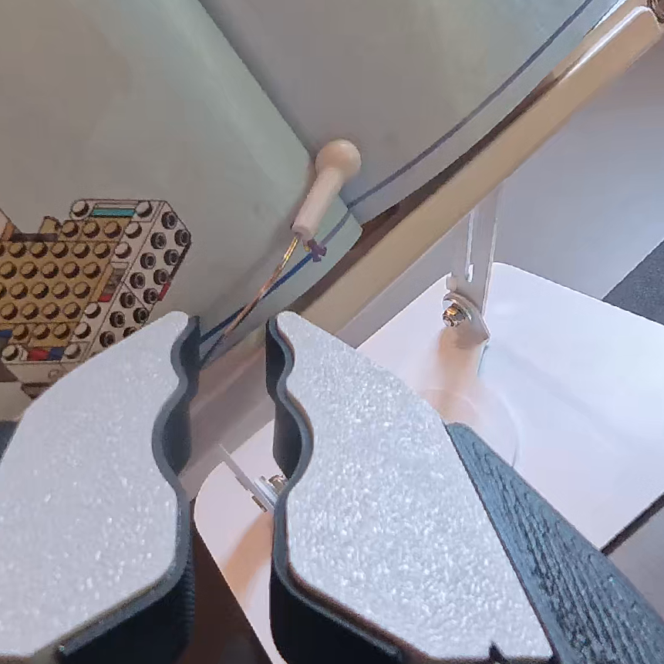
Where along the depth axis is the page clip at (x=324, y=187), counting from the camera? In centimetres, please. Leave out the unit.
14.6
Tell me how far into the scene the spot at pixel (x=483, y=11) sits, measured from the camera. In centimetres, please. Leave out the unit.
15.9
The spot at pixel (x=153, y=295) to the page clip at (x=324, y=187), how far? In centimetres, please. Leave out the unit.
4.6
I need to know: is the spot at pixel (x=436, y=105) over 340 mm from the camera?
No.
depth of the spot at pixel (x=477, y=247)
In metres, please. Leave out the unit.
0.288
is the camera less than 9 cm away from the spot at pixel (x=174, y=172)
No.
